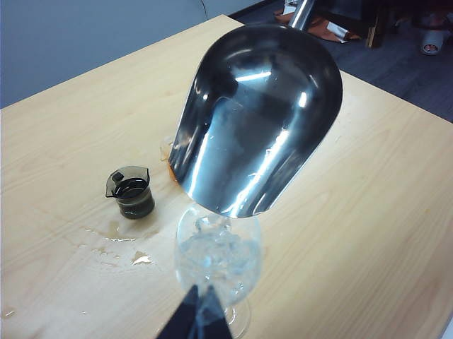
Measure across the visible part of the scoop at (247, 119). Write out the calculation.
Physical size ≈ 16.4 cm
Edges: (194, 200), (306, 33)
Size in the image = sqrt((306 - 194)^2 + (200 - 33)^2) = 201 px
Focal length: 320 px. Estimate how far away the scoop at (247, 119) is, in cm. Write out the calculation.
Depth = focal length * physical size / size in the image = 320 * 16.4 / 201 = 26.1 cm
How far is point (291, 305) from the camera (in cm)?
40.8
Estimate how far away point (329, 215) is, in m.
0.49
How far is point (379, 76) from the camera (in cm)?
213.5
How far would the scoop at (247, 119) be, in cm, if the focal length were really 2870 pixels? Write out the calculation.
Depth = focal length * physical size / size in the image = 2870 * 16.4 / 201 = 234.2 cm
